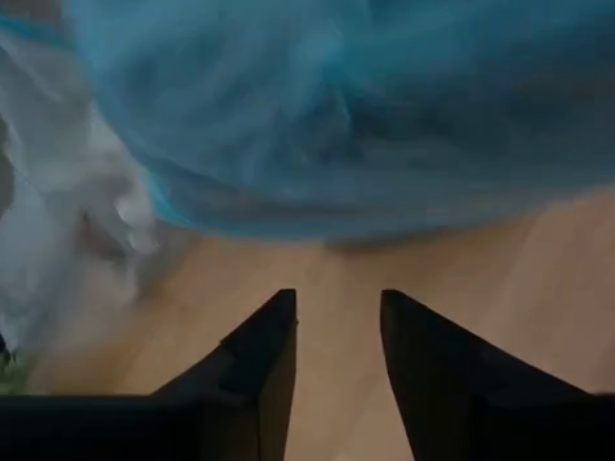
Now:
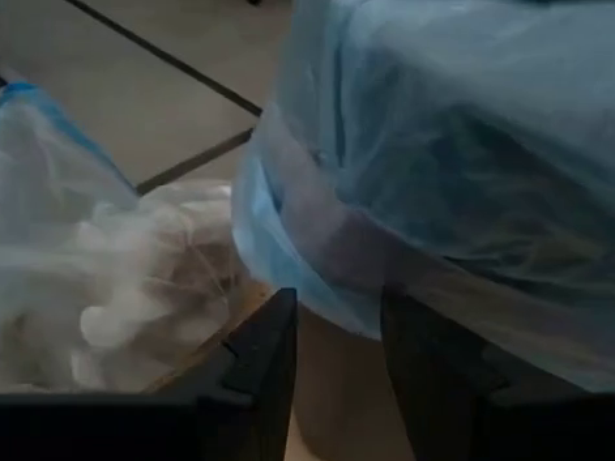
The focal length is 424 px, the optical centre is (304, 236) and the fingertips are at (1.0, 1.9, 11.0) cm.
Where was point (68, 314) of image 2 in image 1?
[108, 206]
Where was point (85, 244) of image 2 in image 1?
[95, 144]
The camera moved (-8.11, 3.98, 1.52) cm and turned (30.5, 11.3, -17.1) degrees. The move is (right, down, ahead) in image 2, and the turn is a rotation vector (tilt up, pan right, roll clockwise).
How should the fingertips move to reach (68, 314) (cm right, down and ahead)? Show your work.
Same point in image 1: (108, 206)
Lens distortion: small
With the camera's turn undone = (108, 206) rotated by (-30.5, -11.3, 17.1) degrees = (-42, 367)
Disparity in x = -42 - 68 = -110 px
Pixels from centre = -42 - 304 = -346 px
Depth = (focal length · move right - pixels from centre · move ahead) / disparity = (424 · (-8.11) - (-346) · 1.52) / (-110) = (-3438.64 - (-525.92)) / (-110) = -2912.72 / (-110) = 26.5 cm
Right of the camera ≈ -14.9 cm
Down from the camera ≈ 4.9 cm
Offset = (right, down, depth) - fingertips = (-14.9, 4.9, 26.5) - (1.0, 1.9, 11.0) = (-15.9, 3.0, 15.5) cm
Between the fingers? no
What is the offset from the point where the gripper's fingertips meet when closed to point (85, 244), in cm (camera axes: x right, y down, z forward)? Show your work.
Same point in image 1: (95, 144)
Lens distortion: small
With the camera's turn undone = (95, 144) rotated by (-30.5, -11.3, 17.1) degrees = (-12, 296)
Disparity in x = -12 - 85 = -97 px
Pixels from centre = -12 - 304 = -316 px
Depth = (focal length · move right - pixels from centre · move ahead) / disparity = (424 · (-8.11) - (-316) · 1.52) / (-97) = (-3438.64 - (-480.32)) / (-97) = -2958.32 / (-97) = 30.5 cm
Right of the camera = (x - centre x) · depth / focal length = (85 - 304) · 30.5 / 424 = -15.8 cm
Down from the camera = (y - centre y) · depth / focal length = (244 - 236) · 30.5 / 424 = 0.6 cm
Offset = (right, down, depth) - fingertips = (-15.8, 0.6, 30.5) - (1.0, 1.9, 11.0) = (-16.8, -1.3, 19.5) cm
Between the fingers? no
